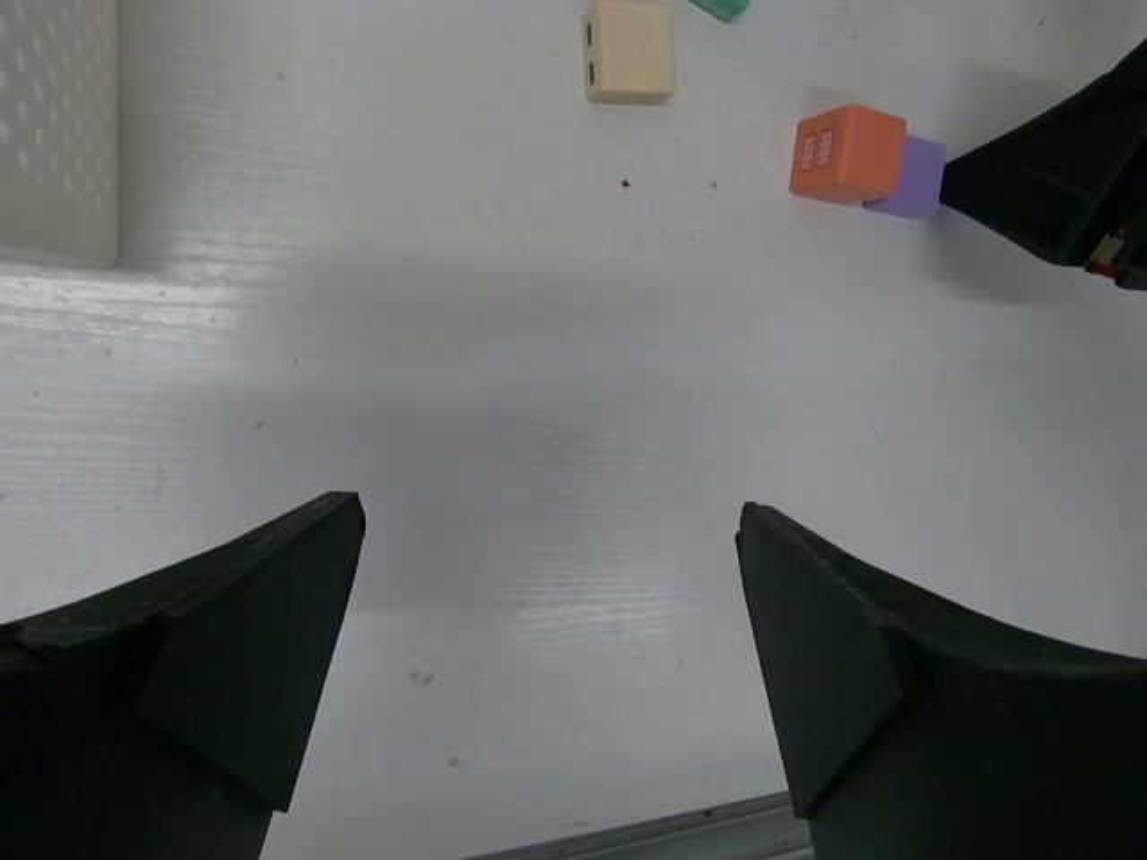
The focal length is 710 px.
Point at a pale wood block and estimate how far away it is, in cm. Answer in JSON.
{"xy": [628, 34], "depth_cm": 24.1}
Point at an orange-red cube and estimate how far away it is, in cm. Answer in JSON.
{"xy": [850, 147], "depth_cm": 26.5}
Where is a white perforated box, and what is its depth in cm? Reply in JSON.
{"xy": [58, 43], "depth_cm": 15.4}
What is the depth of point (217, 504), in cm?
23.1
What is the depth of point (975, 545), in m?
0.370
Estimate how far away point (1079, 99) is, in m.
0.249
